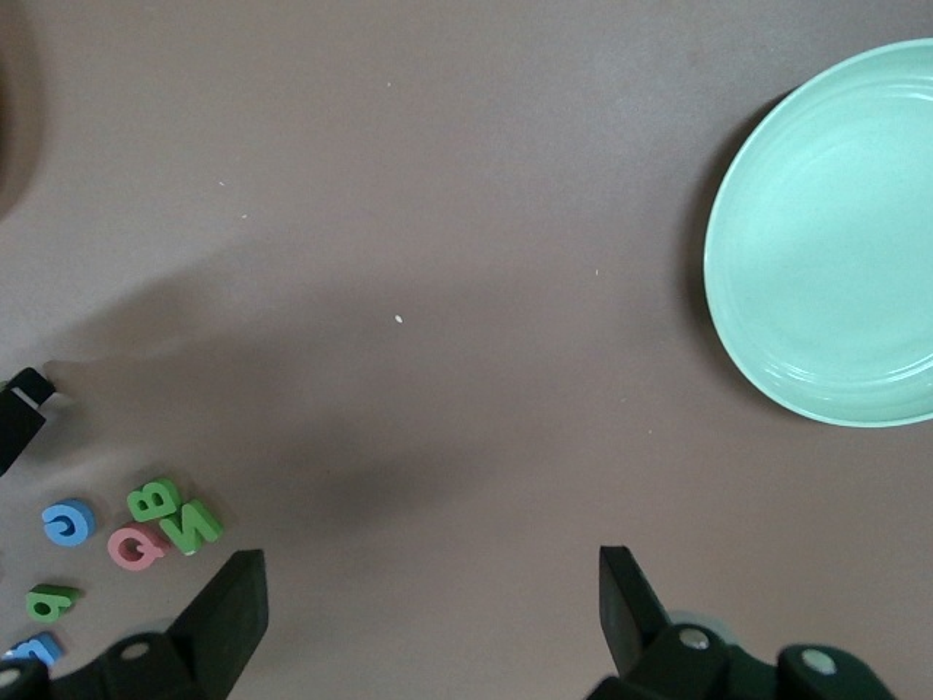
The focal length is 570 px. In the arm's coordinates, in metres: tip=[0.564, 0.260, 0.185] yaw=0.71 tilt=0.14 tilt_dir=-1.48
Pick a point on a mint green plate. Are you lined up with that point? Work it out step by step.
Mint green plate: pixel (818, 263)
Going straight down, the gripper lands at: (473, 380)
Error right in the picture ~ 0.197 m
Error up in the picture ~ 0.071 m
Picture right, in the arm's axes = (cos(yaw), sin(yaw)) = (cos(0.71), sin(0.71)) = (0.758, 0.652)
Picture up, in the arm's axes = (-sin(yaw), cos(yaw)) = (-0.652, 0.758)
Move = error right * picture right + error up * picture up = 0.197 * (0.758, 0.652) + 0.071 * (-0.652, 0.758) = (0.103, 0.182) m
New position = tip + move = (0.564, 0.260) + (0.103, 0.182) = (0.667, 0.442) m
Distance to move = sqrt(0.103**2 + 0.182**2) = 0.209 m
Lined up (within 0.02 m)? 0.209 >= 0.02, so no
